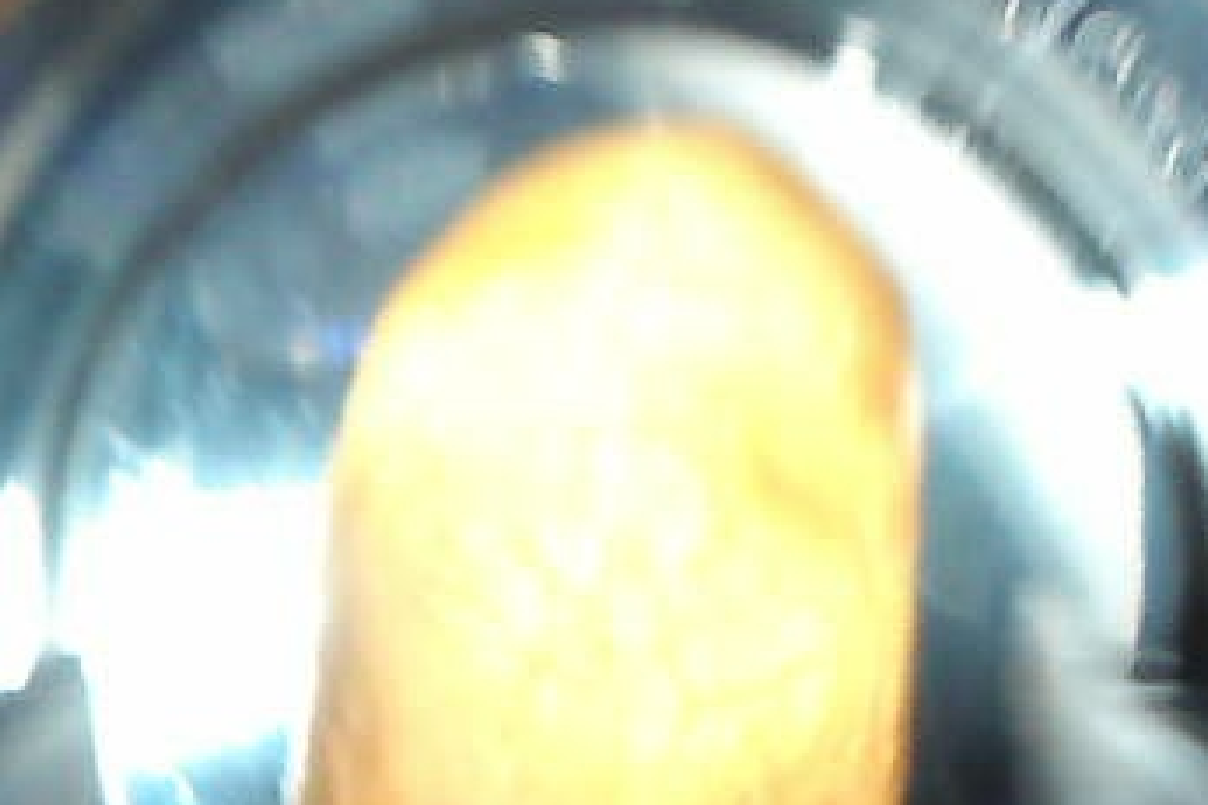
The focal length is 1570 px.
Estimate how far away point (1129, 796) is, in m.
0.088
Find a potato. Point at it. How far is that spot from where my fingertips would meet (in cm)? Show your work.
Where the fingertips would meet: pixel (597, 744), depth ~ 12.3 cm
Potato: pixel (600, 789), depth ~ 9.8 cm
Forward = object depth - fingertip depth = 9.8 - 12.3 = -2.5 cm
Right of the fingertips ~ 0.0 cm
Down from the fingertips ~ -0.3 cm
Straight-line distance = sqrt(forward**2 + right**2 + down**2) = sqrt((-2.5)**2 + 0.0**2 + (-0.3)**2) = 2.5 cm
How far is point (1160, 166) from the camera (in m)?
0.182
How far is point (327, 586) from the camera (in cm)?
10.9
